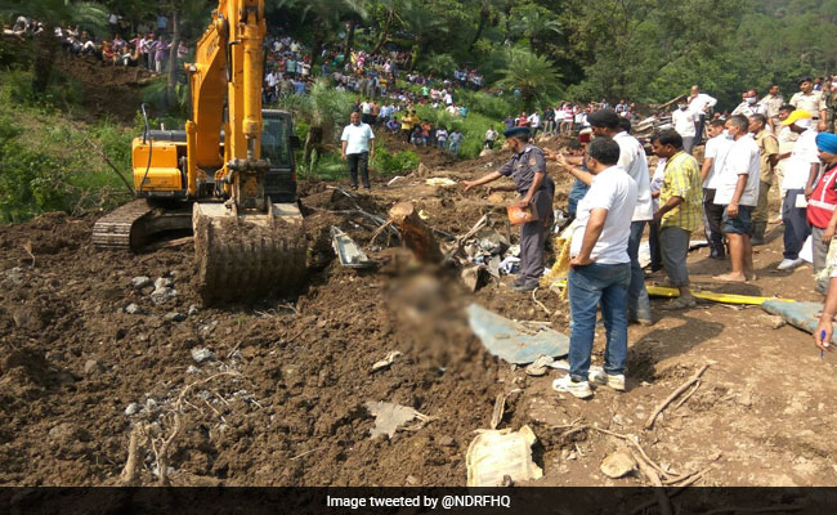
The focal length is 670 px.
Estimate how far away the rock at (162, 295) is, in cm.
789.8
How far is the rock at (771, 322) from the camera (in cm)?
601.8
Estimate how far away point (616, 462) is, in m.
4.37
